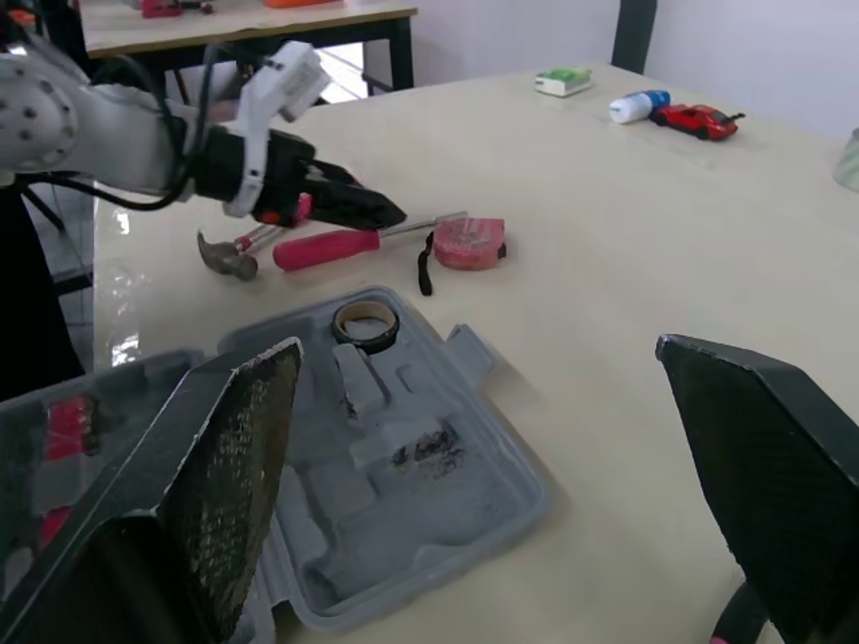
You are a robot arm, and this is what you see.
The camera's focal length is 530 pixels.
The true width of the dark tape roll is 1.7 inches.
